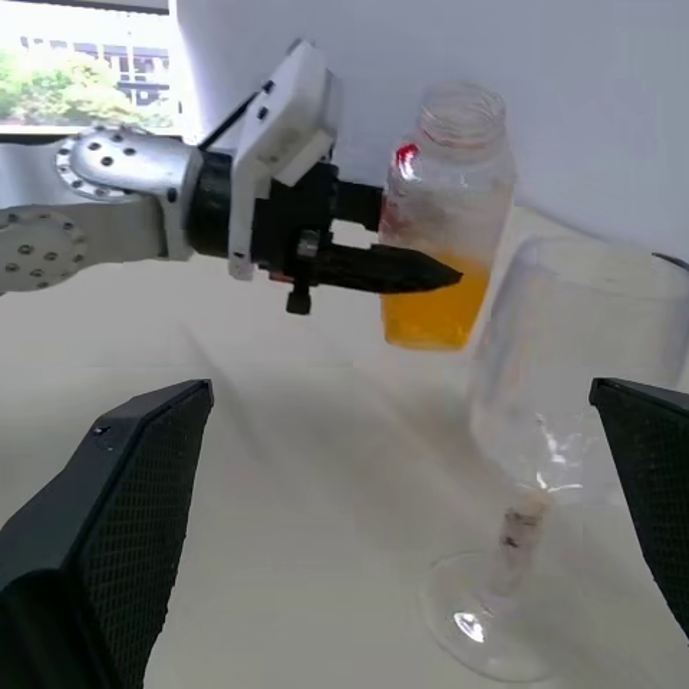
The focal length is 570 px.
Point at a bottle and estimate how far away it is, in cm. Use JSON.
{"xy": [450, 185], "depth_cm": 26.2}
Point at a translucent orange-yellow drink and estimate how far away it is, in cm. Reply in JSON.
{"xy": [428, 319], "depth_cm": 31.2}
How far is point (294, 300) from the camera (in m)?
0.294
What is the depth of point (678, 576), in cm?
7.7
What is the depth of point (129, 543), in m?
0.068
